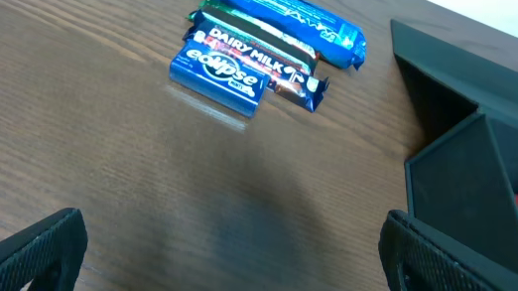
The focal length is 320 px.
[request] If you edit the photo so the blue wrapper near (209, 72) and the shiny blue foil packet near (300, 18) trade places, would the shiny blue foil packet near (300, 18) then be on the right or left of the blue wrapper?
[reply] Left.
[request] If this photo were flipped upside down, would the shiny blue foil packet near (300, 18) appear above the blue wrapper?
[reply] No.
[request] Spin the picture a full turn in its own plane. Which side of the blue wrapper is the shiny blue foil packet near (300, 18) on then, left or right?
[reply] Right.
[request] If the robot collected items in top-down order as shown in the photo, which of the shiny blue foil packet near (300, 18) or the blue wrapper would be collected earlier?
[reply] The shiny blue foil packet.
